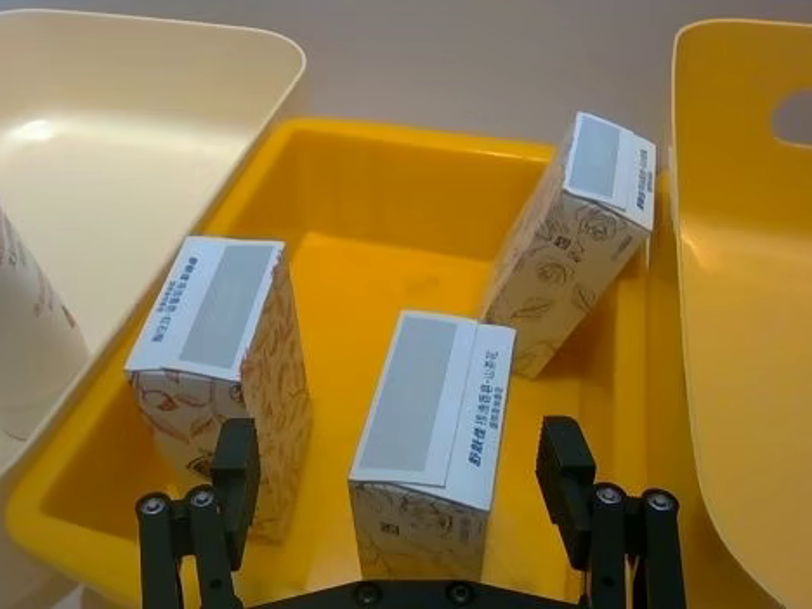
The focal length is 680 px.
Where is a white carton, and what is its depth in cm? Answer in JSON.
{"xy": [427, 458], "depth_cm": 16.8}
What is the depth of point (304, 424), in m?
0.283
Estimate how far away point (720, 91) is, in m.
0.337
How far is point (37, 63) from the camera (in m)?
0.468
